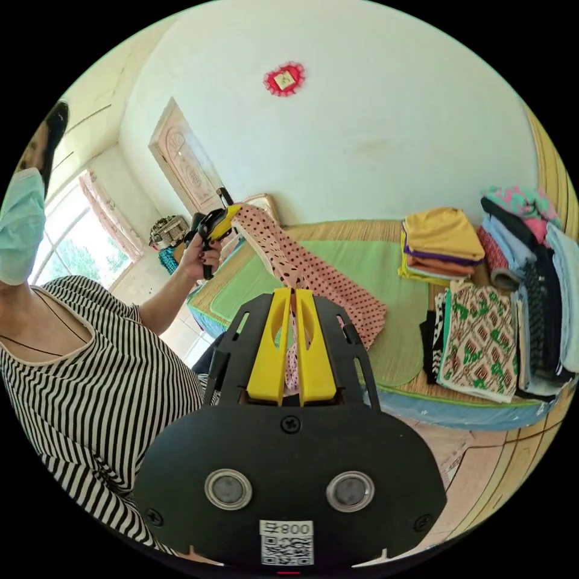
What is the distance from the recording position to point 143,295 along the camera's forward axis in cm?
214.2

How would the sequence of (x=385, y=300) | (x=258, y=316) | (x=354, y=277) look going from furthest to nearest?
1. (x=354, y=277)
2. (x=385, y=300)
3. (x=258, y=316)

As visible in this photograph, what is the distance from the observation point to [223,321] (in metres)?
0.80

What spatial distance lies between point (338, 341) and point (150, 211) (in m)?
3.97

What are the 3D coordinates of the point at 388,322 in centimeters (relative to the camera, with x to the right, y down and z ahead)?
(29.5, 8.8, 45.7)

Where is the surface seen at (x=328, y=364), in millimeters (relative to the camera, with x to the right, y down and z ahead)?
(16, 31, 69)

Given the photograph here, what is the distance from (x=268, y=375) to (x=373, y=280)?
2.021 ft

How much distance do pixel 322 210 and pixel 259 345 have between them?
4.042ft

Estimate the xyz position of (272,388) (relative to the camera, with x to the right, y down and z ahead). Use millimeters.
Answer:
(-7, 37, 60)

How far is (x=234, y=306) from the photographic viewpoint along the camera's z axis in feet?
2.74

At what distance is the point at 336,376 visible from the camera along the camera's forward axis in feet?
0.21

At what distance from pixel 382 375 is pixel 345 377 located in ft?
1.36

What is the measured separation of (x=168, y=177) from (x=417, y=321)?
10.002ft

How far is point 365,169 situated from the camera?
74.5 cm

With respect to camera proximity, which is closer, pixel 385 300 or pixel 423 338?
pixel 423 338

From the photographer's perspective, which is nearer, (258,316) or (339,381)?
(339,381)

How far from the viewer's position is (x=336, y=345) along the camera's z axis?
0.251 ft

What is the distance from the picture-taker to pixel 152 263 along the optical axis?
7.328 feet

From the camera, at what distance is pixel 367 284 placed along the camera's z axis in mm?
585

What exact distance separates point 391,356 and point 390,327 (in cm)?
9.3

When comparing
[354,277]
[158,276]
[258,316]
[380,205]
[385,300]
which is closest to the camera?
[258,316]

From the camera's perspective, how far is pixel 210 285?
1.13 metres

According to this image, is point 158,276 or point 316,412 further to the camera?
point 158,276
